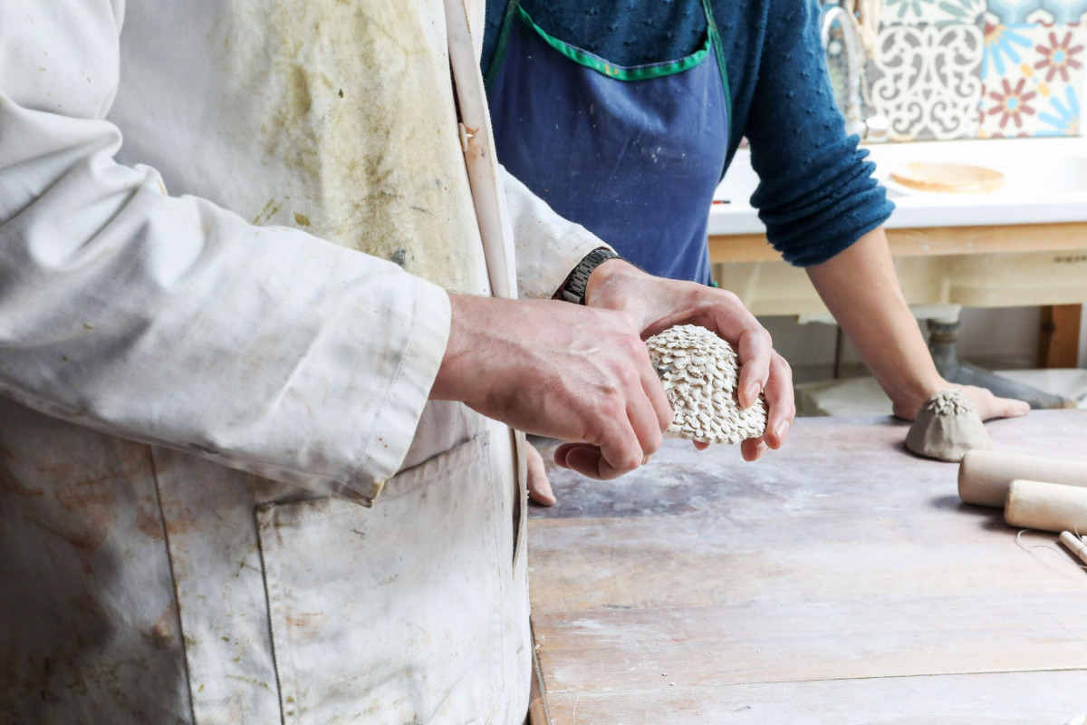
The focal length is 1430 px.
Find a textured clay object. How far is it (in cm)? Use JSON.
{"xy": [703, 387], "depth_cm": 92.4}
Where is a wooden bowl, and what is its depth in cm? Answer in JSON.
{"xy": [947, 178], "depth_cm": 201.2}
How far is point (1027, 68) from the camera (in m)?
2.134
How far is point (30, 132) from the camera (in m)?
0.695
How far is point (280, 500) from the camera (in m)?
0.777
